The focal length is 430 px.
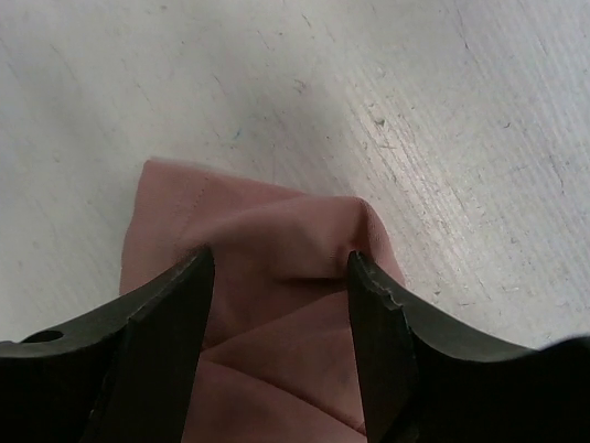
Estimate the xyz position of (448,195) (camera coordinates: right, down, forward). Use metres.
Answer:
(0.057, -0.010, 0.160)

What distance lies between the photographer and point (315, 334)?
6.45 inches

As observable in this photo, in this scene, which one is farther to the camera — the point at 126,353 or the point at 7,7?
the point at 7,7

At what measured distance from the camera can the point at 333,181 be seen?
6.36 inches

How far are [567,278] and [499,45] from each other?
0.298 ft

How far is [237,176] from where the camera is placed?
6.41 inches

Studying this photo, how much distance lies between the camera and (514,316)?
6.59 inches

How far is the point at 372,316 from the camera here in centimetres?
10.7

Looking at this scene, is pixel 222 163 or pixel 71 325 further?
pixel 222 163

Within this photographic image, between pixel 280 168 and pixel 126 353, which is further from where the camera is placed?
pixel 280 168

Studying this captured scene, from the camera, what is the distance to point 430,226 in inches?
6.41

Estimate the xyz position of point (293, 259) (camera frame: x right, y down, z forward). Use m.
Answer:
(0.000, 0.014, 0.155)

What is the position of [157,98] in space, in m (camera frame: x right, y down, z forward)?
(-0.051, -0.046, 0.160)

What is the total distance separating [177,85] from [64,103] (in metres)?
0.044

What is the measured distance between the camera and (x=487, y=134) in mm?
156

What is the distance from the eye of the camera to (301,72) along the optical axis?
0.155m

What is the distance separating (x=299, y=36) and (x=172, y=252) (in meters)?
0.091

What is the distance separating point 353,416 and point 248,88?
0.130 metres

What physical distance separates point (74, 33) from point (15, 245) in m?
0.086

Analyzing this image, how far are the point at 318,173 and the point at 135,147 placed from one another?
0.230 feet

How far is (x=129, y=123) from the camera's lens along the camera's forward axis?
162 mm
